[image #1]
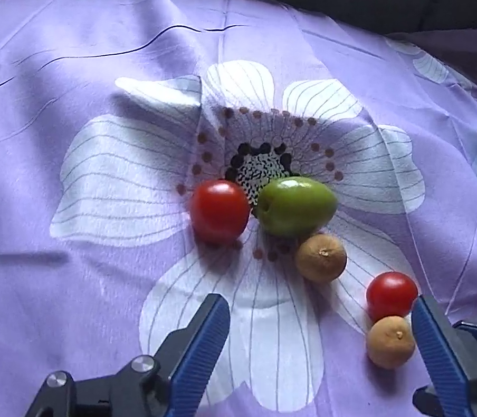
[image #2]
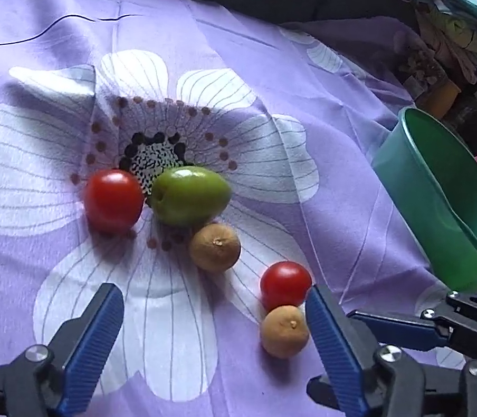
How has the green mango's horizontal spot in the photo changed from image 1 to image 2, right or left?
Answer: left
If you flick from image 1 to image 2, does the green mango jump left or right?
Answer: left
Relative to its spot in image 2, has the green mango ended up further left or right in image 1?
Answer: right
